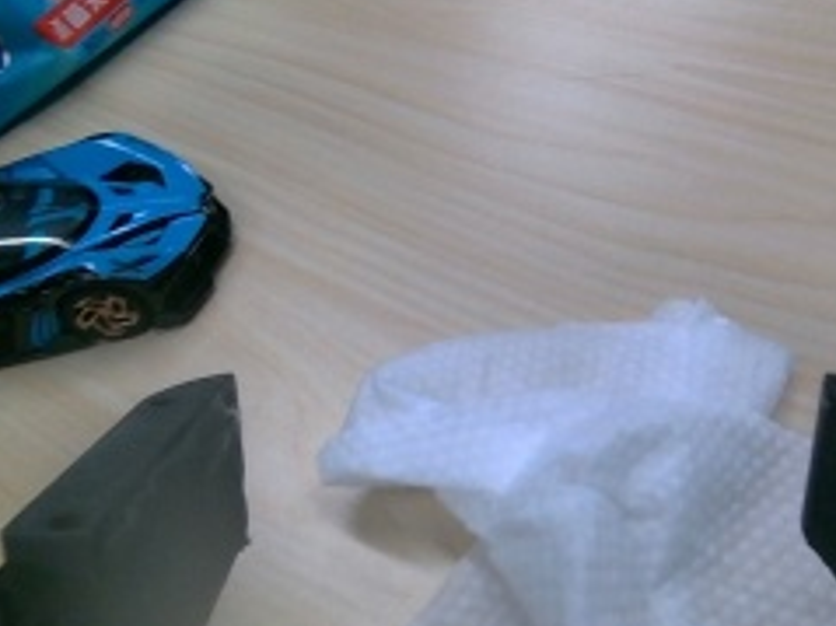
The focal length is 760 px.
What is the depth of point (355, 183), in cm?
24.3
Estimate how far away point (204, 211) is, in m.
0.22
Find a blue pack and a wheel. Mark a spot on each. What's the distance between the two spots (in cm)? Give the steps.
Blue pack: pixel (33, 12), depth ≈ 28.2 cm
Wheel: pixel (106, 309), depth ≈ 20.8 cm
Offset across the image ≈ 13.3 cm
Depth offset = 28.2 - 20.8 = 7.4 cm
Straight-line distance = sqrt(offset across the image^2 + depth offset^2) = sqrt(13.3^2 + 7.4^2) = 15.2 cm
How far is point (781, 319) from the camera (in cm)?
18.8
